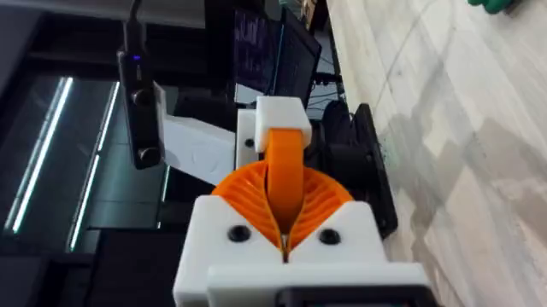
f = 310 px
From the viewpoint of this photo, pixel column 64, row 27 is 3.017 meters away.
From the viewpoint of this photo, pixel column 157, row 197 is 3.283 meters away.
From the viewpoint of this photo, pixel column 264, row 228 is 0.126 meters away.
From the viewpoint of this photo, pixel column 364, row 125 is 0.456 meters away.
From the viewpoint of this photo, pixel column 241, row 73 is 1.265 meters away.
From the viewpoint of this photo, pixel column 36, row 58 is 2.838 meters away.
